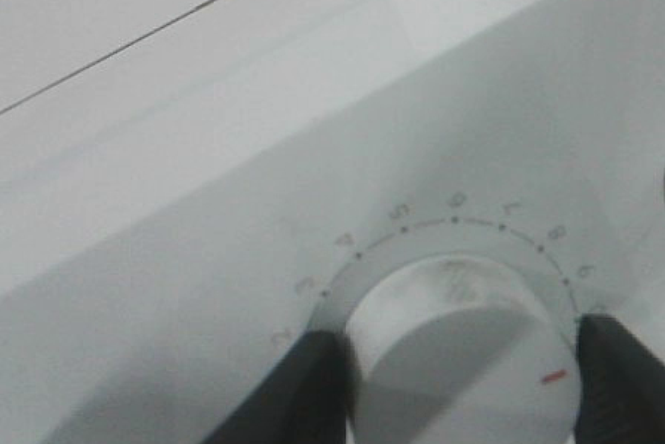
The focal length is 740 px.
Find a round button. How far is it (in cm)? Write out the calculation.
Location: (466, 370)
Endpoints: (356, 386), (576, 370)
Apparent span = sqrt((576 - 356)^2 + (386 - 370)^2) = 221 px
Real span ≈ 3.3 cm
Distance from the camera = focal length * real span / apparent span = 740 * 3.3 / 221 = 11.0 cm
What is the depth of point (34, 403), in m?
0.114
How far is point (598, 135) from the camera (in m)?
0.121
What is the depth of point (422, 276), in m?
0.115
